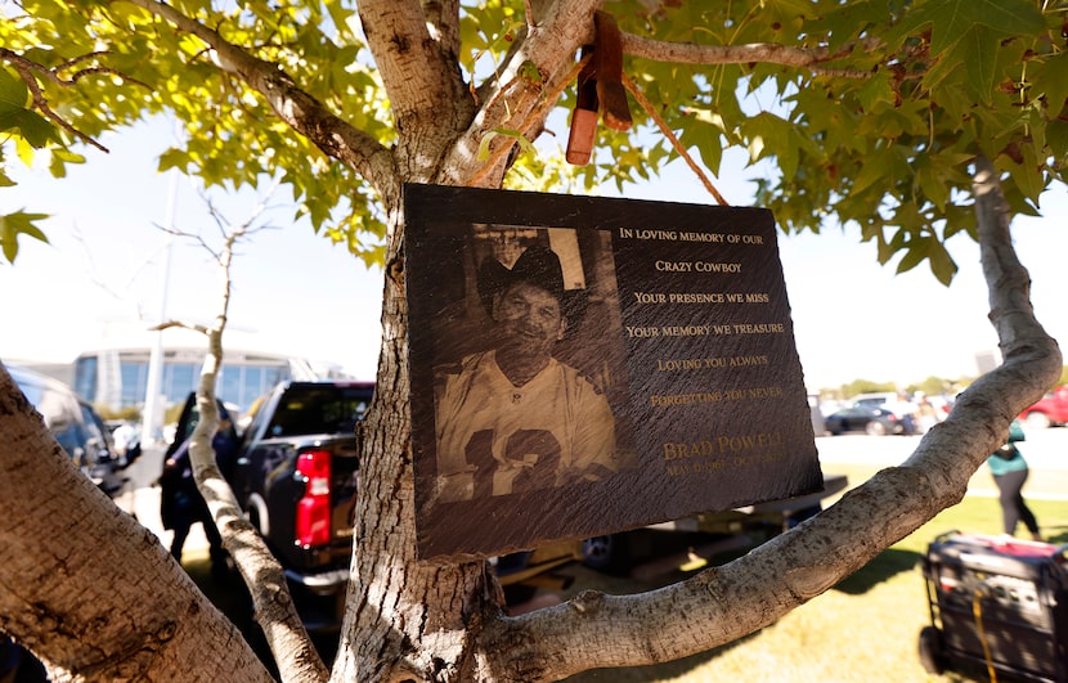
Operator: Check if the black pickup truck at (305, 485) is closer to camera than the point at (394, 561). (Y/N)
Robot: N
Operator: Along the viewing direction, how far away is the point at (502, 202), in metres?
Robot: I'd estimate 1.328 m.
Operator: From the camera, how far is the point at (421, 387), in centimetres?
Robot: The point at (421, 387) sits about 121.3 cm away.
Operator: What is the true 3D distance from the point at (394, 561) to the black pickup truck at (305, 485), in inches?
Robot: Approximately 108.9 in.
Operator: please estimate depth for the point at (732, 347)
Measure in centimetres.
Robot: Approximately 146.9 cm.
